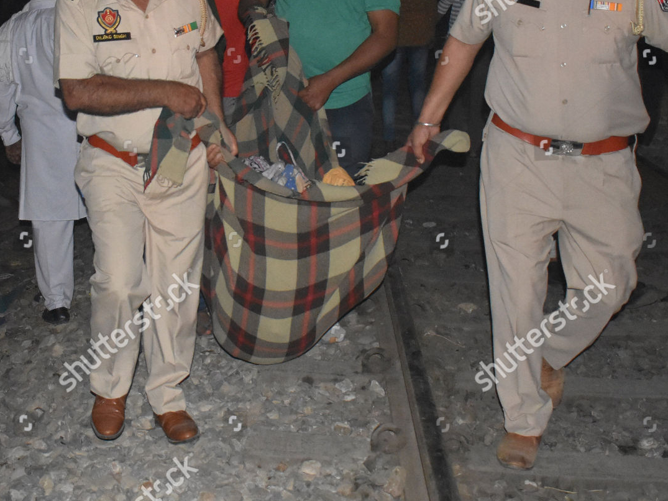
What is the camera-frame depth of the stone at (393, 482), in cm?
390.2
